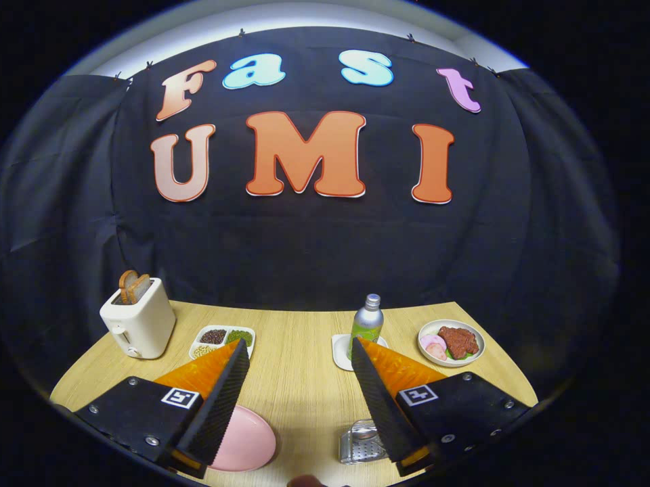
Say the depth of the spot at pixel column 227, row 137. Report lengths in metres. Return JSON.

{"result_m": 0.577}

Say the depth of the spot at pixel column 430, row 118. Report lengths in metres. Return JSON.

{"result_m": 0.545}

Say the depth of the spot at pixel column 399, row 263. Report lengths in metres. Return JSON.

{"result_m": 0.711}

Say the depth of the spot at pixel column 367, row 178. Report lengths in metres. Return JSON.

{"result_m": 0.619}

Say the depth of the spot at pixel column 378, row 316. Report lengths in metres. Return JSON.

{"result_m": 0.396}

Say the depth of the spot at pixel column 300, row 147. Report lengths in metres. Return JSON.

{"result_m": 0.588}

